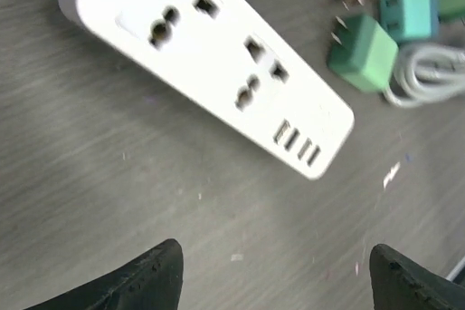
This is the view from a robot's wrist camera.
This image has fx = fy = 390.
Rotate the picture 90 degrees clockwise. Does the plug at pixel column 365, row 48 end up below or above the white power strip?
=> Below
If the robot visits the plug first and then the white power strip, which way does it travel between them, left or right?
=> Left
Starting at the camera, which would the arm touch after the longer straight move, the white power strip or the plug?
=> The plug
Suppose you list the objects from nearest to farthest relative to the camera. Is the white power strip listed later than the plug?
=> No
